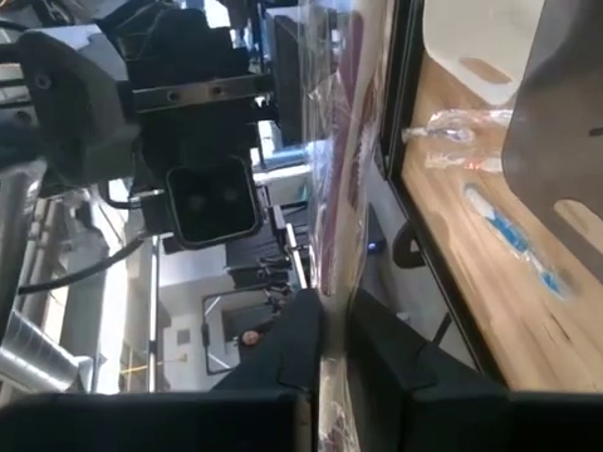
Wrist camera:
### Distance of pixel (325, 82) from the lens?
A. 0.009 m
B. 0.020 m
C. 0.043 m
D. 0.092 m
D

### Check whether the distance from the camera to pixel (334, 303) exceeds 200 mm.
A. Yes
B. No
B

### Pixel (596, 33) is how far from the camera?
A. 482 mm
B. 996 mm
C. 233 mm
C

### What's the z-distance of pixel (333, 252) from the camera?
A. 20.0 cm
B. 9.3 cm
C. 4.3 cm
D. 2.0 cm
B

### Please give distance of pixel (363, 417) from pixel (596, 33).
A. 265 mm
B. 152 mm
A

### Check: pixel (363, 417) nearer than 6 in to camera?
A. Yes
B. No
A

